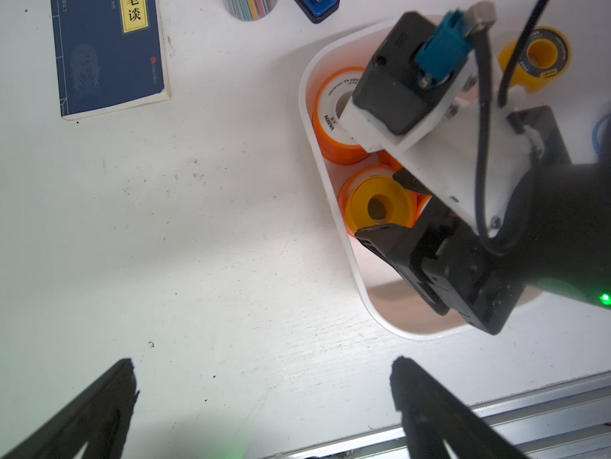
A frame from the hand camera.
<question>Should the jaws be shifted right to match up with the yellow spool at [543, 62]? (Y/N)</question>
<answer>Y</answer>
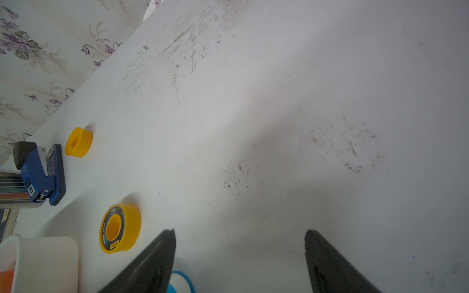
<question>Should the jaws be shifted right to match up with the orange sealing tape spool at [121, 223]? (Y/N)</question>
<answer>N</answer>
